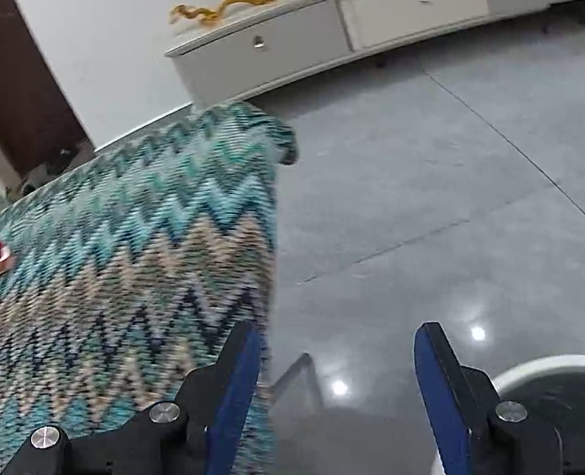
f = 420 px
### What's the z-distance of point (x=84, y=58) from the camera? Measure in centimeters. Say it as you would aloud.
One hundred fifty-six centimetres

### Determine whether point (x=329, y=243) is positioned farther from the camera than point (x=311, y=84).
No

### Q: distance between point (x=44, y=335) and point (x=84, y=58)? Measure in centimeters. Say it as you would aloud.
One hundred sixty-nine centimetres

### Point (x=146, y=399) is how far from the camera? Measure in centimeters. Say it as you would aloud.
Twenty-two centimetres

